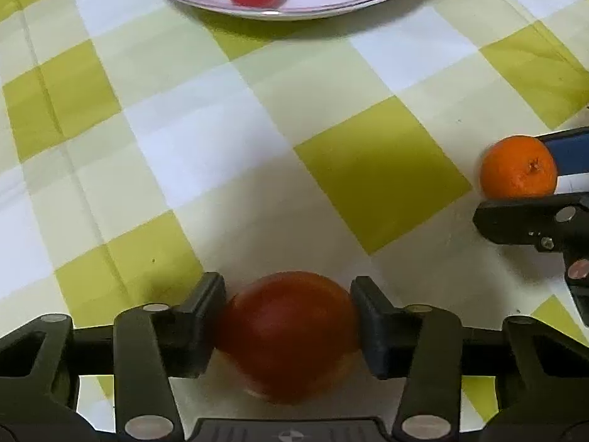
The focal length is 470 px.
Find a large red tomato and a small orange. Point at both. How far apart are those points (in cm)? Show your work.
Large red tomato: pixel (290, 330), depth ≈ 12.1 cm
Small orange: pixel (517, 168), depth ≈ 16.6 cm
Difference across the image ≈ 9.8 cm
Depth difference = 16.6 - 12.1 = 4.5 cm
Straight-line distance = √(difference across the image² + depth difference²) = √(9.8² + 4.5²) = 10.8 cm
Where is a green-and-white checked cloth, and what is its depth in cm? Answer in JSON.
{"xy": [90, 143], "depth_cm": 19.9}
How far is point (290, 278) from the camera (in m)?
0.131
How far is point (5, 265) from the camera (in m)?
0.170
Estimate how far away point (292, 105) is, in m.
0.209
